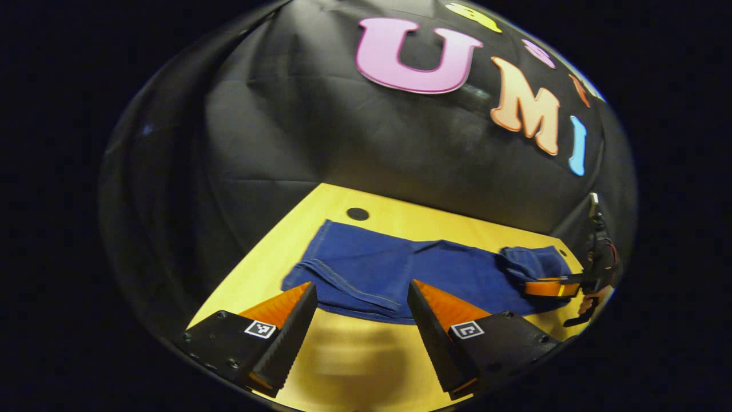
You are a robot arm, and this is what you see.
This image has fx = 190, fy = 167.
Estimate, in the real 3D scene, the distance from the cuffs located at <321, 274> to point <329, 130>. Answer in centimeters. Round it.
38

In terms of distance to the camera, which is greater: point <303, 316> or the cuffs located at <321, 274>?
cuffs located at <321, 274>

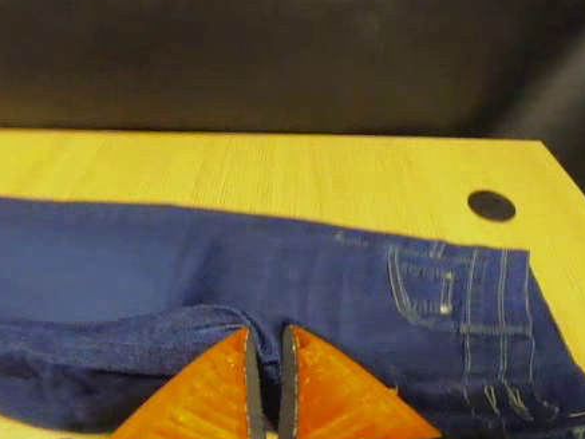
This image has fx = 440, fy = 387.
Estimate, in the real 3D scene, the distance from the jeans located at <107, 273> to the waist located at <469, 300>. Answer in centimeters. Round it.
29

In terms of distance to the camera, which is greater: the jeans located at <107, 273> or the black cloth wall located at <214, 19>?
black cloth wall

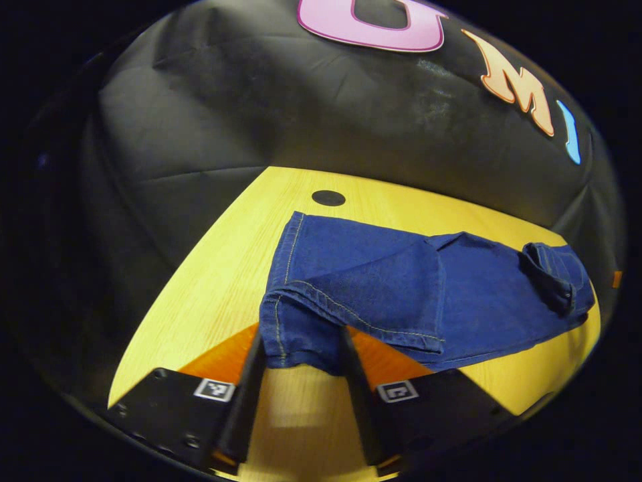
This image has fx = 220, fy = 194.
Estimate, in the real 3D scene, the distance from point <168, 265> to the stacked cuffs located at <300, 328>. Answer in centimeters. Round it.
57

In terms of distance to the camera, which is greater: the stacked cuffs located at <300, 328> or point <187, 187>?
point <187, 187>

